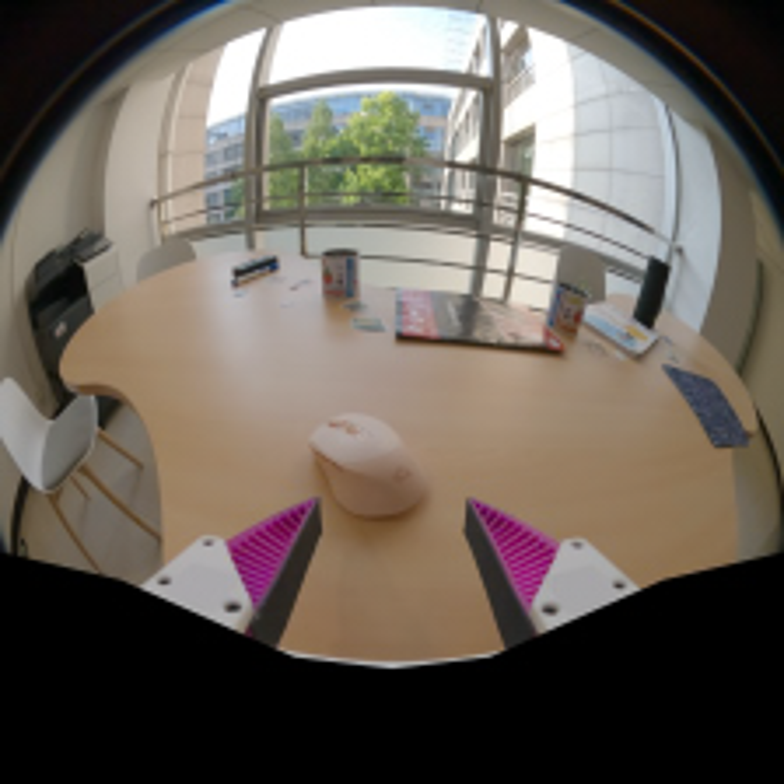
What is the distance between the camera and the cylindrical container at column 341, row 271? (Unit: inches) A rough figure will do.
about 21 in
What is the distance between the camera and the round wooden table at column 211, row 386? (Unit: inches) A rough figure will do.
about 13 in
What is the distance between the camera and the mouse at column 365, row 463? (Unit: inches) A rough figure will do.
about 9 in
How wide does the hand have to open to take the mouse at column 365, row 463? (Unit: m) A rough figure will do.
about 0.07 m
